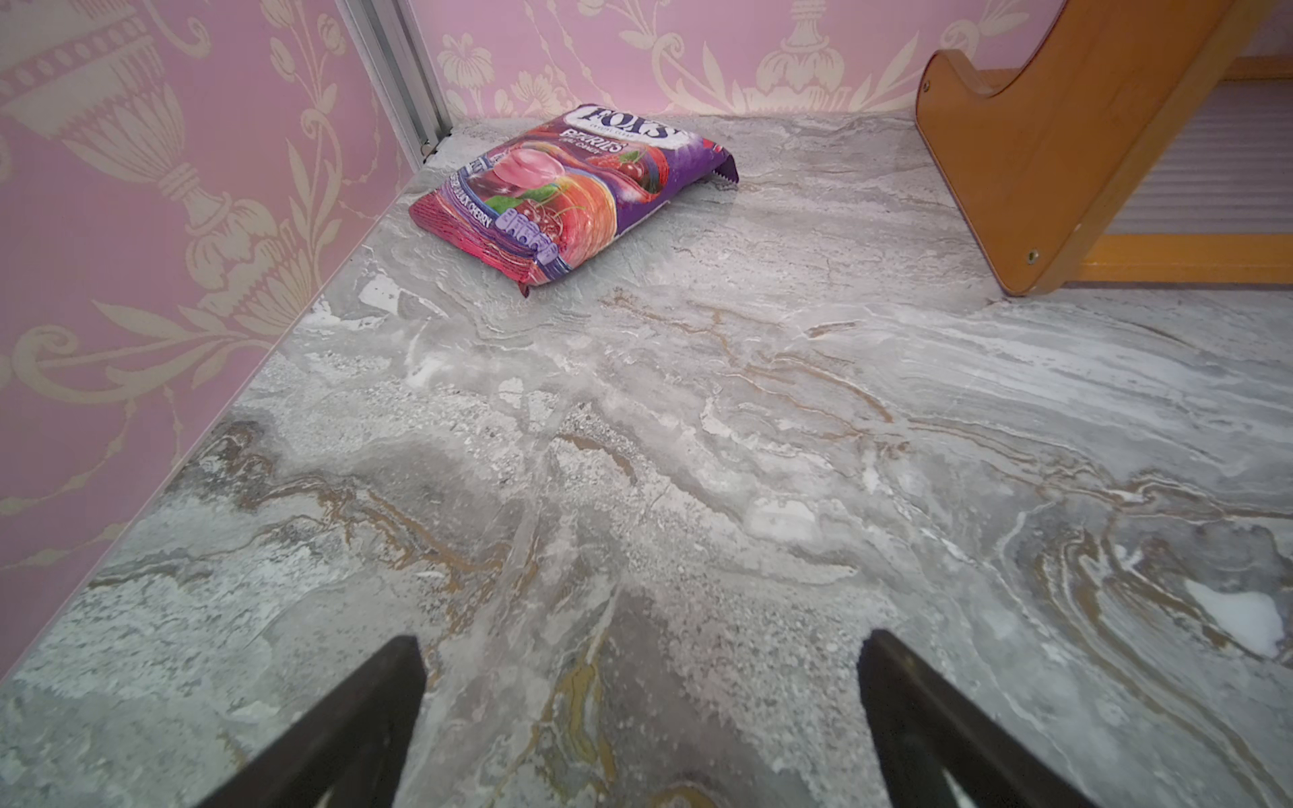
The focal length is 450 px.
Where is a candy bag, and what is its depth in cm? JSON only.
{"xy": [554, 192], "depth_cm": 23.3}
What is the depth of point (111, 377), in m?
0.206
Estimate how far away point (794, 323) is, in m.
0.213
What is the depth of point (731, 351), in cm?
20.7
